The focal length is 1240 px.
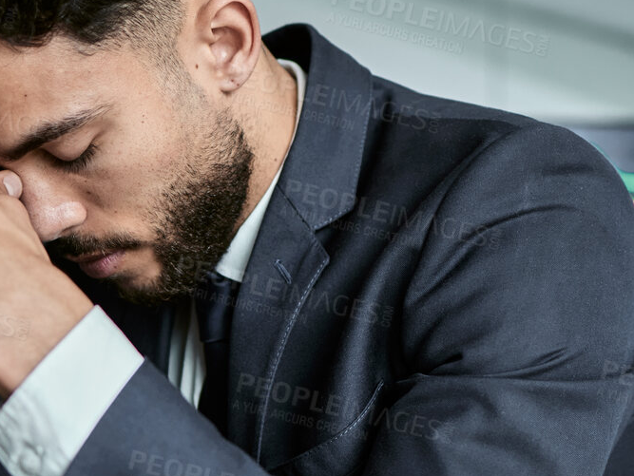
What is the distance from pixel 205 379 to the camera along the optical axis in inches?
45.3

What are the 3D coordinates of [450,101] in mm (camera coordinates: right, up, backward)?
(123, 126, -1179)

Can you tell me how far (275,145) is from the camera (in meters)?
1.17

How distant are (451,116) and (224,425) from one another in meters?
0.34

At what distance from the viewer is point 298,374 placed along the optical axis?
102 centimetres

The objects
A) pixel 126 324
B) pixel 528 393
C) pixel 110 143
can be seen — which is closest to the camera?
pixel 528 393

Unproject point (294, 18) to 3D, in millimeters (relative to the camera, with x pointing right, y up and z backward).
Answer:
(-86, 783, -4535)

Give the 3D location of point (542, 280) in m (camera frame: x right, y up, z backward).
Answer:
(0.16, -0.03, -0.91)

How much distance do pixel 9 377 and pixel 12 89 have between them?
32 centimetres

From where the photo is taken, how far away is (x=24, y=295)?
0.73 meters

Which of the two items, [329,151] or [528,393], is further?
[329,151]

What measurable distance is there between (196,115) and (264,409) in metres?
0.26

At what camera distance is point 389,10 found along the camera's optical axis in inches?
174

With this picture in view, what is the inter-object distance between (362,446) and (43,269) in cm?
31

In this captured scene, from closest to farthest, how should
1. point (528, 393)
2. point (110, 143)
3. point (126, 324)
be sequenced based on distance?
point (528, 393), point (110, 143), point (126, 324)

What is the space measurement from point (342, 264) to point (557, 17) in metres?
3.45

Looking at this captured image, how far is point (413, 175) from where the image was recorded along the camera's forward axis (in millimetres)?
1038

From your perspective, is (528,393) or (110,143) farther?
(110,143)

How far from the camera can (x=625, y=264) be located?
0.96 meters

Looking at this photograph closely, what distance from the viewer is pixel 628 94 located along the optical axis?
172 inches

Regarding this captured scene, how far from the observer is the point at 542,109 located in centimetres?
440

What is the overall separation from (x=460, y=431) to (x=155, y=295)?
392mm
